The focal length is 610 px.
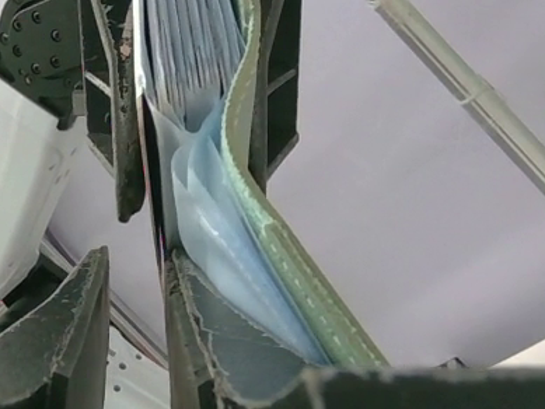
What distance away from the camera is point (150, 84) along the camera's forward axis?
147mm

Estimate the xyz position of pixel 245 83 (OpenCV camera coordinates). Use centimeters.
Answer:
(-0.7, -2.9, 14.9)

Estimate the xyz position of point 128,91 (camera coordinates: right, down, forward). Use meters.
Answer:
(-0.037, -0.029, 0.150)

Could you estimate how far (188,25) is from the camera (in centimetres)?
15.2

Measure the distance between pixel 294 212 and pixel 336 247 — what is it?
6.2cm

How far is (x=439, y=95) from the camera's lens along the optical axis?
0.64 meters

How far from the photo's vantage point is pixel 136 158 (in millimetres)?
147

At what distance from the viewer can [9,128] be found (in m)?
0.33

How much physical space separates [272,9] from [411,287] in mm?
586

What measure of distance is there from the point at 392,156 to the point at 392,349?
0.24 meters

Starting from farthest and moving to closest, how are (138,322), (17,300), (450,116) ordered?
1. (138,322)
2. (450,116)
3. (17,300)

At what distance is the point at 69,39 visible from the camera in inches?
11.30

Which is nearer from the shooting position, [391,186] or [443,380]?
[443,380]

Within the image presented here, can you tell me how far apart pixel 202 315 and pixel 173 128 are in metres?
0.06

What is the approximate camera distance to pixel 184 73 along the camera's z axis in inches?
5.90

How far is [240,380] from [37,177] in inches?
12.27

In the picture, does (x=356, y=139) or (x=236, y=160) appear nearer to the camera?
(x=236, y=160)

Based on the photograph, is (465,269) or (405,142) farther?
(465,269)

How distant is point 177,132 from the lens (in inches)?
5.63

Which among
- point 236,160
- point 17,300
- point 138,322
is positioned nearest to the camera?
point 236,160

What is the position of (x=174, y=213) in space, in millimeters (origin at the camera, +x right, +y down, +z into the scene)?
(-23, 2, 140)

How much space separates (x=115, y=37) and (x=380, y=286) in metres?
0.61

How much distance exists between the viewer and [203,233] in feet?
0.44
